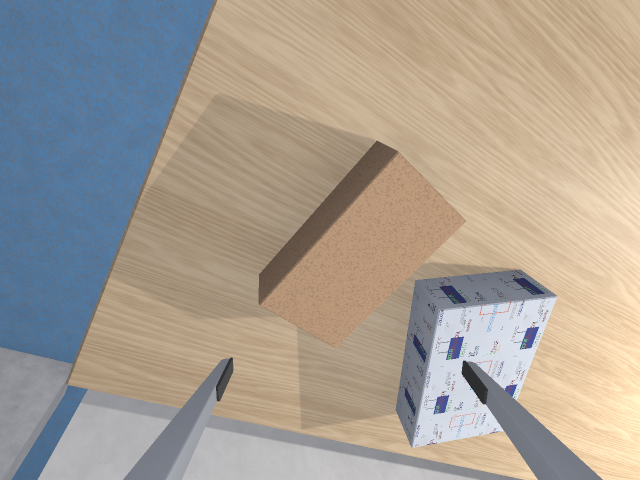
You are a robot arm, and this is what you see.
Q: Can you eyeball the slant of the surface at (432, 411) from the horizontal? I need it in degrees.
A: 0
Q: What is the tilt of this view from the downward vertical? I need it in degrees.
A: 28
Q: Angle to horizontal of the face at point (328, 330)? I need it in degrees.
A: 0
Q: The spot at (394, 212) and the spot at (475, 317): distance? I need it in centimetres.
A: 11.1
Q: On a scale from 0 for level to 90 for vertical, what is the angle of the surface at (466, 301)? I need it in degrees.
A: 89
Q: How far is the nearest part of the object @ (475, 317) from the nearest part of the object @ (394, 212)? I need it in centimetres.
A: 3.7
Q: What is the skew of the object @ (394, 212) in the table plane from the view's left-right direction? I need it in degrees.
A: 48
